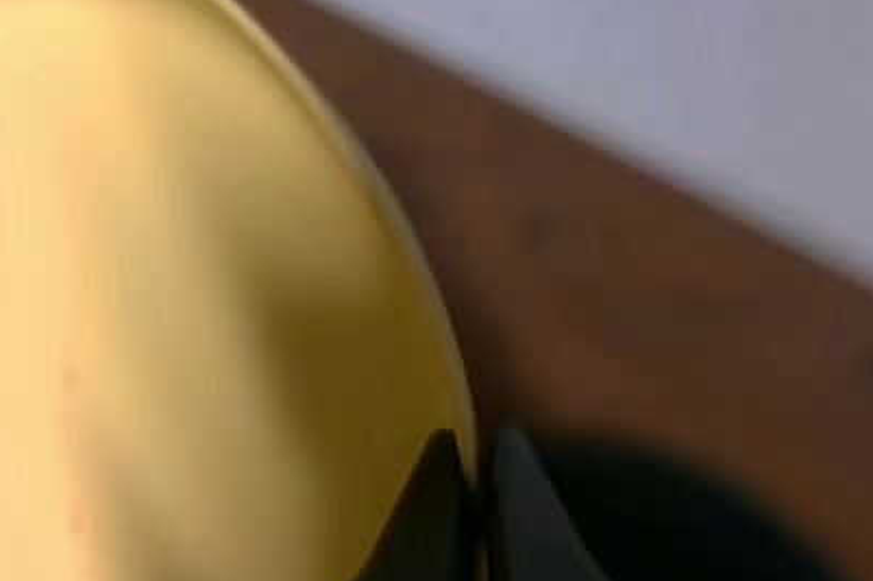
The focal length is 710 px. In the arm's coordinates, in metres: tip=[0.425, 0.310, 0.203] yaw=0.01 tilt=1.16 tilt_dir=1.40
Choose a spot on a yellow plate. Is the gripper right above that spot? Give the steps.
Yellow plate: at (94, 273)
Spot straight below the gripper: below the image
Offset right in the image ~ -0.057 m
Offset up in the image ~ 0.038 m
Image right, in the arm's axes = (cos(yaw), sin(yaw)) = (cos(0.01), sin(0.01)) = (1.000, 0.010)
Image up, in the arm's axes = (-sin(yaw), cos(yaw)) = (-0.010, 1.000)
Move = offset right * image right + offset up * image up = -0.057 * (1.000, 0.010) + 0.038 * (-0.010, 1.000) = (-0.057, 0.037) m
New position = tip + move = (0.425, 0.310) + (-0.057, 0.037) = (0.368, 0.347) m
Distance to move = sqrt((-0.057)**2 + 0.037**2) = 0.068 m
Lined up (within 0.02 m)? 0.068 >= 0.02, so no
